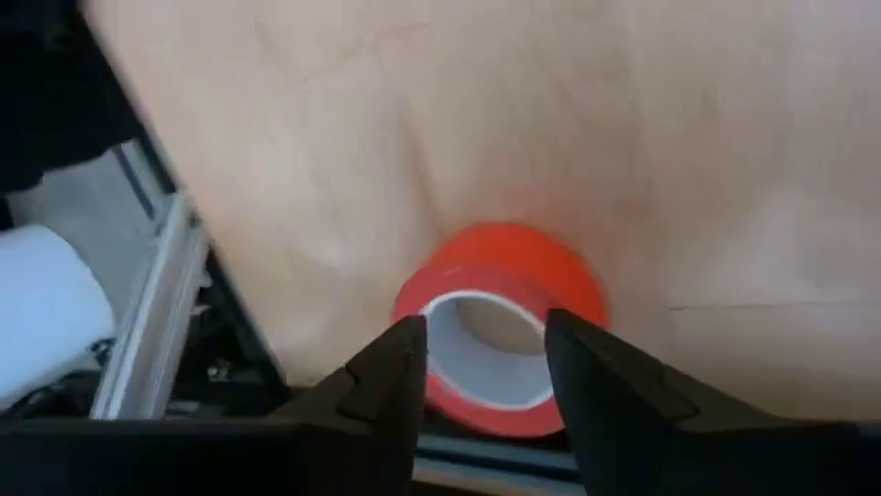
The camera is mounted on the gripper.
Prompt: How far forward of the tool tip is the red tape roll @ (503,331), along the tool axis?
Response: ~3.3 centimeters

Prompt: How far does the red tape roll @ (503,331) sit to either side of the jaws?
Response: 1.0 centimeters to the right

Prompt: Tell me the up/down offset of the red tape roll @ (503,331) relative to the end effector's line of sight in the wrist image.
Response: 2.1 centimeters down

